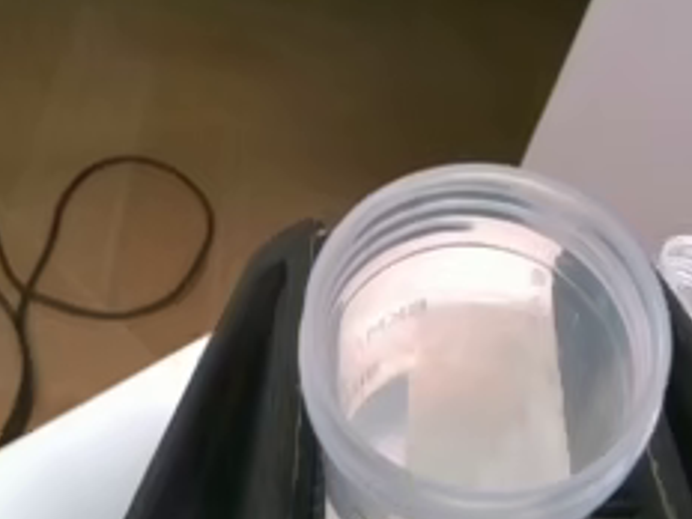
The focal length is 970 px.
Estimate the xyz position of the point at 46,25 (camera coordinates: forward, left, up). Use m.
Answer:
(1.758, 0.542, 0.422)

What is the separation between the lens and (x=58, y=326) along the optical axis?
4.147 ft

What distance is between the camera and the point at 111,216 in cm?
143.7

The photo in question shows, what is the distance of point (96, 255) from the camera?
4.510 feet

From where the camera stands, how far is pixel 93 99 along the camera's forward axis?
64.07 inches

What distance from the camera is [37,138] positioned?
1525 mm

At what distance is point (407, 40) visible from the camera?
6.449 ft

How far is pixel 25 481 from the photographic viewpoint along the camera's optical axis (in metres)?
0.225

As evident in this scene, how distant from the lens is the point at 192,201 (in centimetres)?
149.7

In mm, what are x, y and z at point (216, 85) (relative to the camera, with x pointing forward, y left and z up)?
(1728, 230, 308)

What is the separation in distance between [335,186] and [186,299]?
36.7cm

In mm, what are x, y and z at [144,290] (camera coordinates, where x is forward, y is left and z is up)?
(1341, 280, -45)

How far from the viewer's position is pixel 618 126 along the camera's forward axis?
998mm
